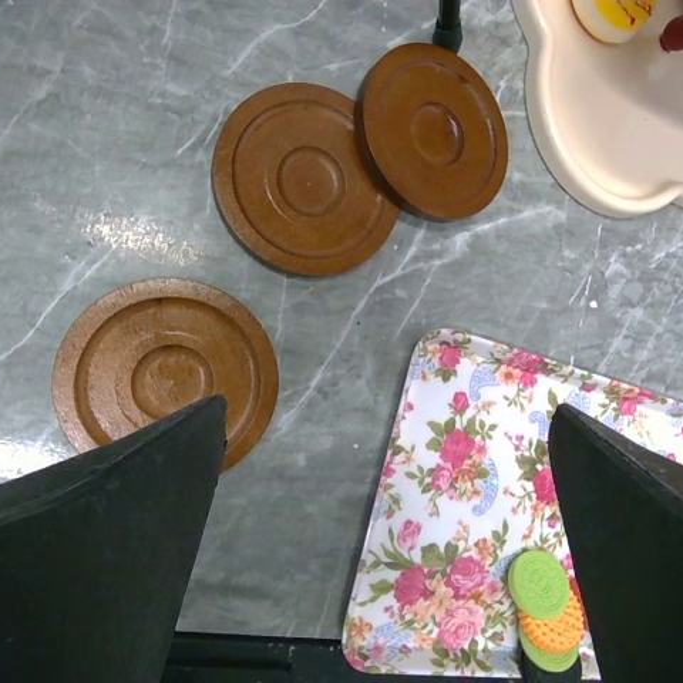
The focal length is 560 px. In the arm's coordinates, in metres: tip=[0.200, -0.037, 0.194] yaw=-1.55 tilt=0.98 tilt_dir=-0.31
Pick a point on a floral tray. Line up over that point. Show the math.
Floral tray: pixel (464, 498)
Where the gripper would land: (260, 381)
Error right in the image ≈ 0.135 m
Error up in the image ≈ -0.080 m
Image right, in the arm's axes = (cos(yaw), sin(yaw)) = (cos(-1.55), sin(-1.55)) = (0.021, -1.000)
Image up, in the arm's axes = (-sin(yaw), cos(yaw)) = (1.000, 0.021)
Move = error right × image right + error up × image up = 0.135 × (0.021, -1.000) + (-0.080) × (1.000, 0.021) = (-0.077, -0.137) m
New position = tip + move = (0.200, -0.037) + (-0.077, -0.137) = (0.123, -0.174) m
Length of the move = √((-0.077)² + (-0.137)²) = 0.157 m
Lined up before the move (within 0.02 m)? 0.157 ≥ 0.02, so no
